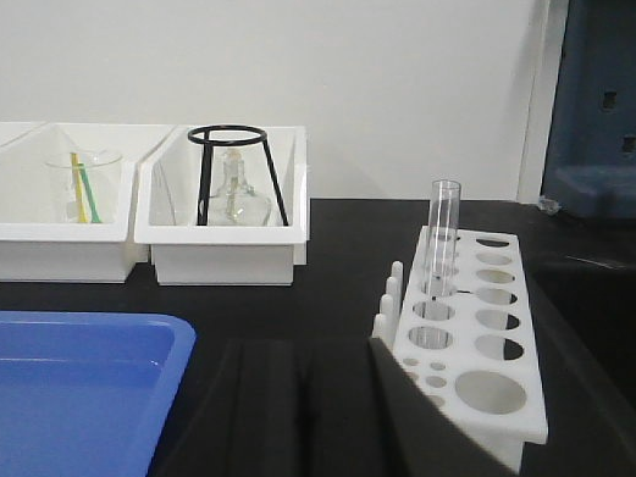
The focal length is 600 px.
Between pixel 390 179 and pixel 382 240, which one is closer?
pixel 382 240

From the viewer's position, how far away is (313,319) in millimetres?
518

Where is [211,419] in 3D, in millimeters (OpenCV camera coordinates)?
(-16, 26, 90)

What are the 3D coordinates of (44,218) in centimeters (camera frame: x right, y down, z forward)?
(-30.5, -2.2, 67.6)

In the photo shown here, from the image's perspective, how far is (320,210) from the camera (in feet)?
2.555

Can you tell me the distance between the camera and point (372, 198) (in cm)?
82.7

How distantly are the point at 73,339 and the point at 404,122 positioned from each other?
0.503m

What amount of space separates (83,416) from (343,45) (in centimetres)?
53.7

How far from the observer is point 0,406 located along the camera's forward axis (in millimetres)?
403

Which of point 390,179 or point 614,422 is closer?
point 614,422

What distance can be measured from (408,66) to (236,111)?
22.6 cm

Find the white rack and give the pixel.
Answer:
[487,353]

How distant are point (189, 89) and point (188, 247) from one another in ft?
0.996

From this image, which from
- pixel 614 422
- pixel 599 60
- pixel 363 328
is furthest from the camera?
pixel 599 60

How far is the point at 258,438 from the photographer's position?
3.31 inches

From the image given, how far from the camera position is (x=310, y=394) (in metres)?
0.095

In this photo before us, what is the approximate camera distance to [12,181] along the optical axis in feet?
2.005

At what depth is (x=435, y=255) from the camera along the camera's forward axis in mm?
408
